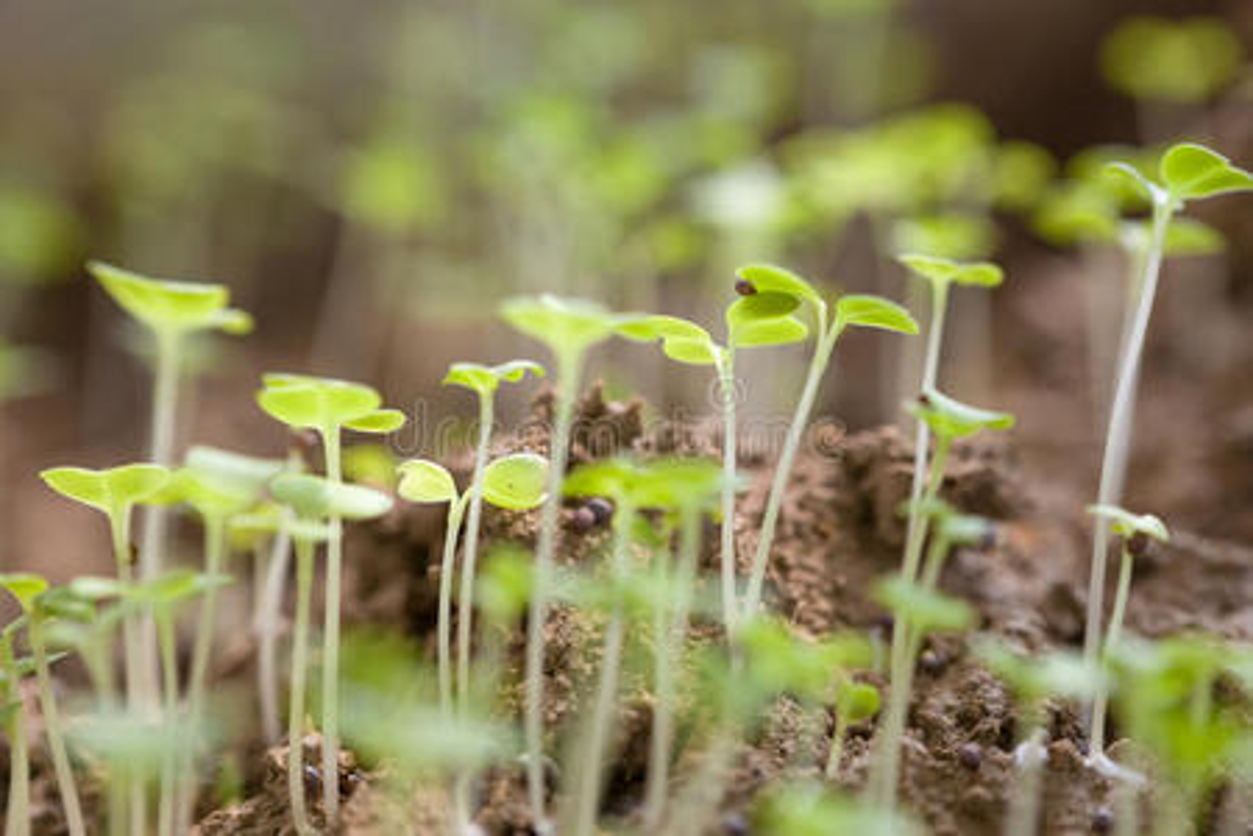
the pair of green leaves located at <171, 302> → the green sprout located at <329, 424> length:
2.1 cm
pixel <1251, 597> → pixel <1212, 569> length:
0.6 cm
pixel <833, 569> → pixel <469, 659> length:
3.9 cm
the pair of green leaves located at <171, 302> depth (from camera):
15.0 cm
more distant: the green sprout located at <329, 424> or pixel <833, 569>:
pixel <833, 569>
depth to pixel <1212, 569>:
17.8 cm
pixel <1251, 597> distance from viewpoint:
17.4 cm
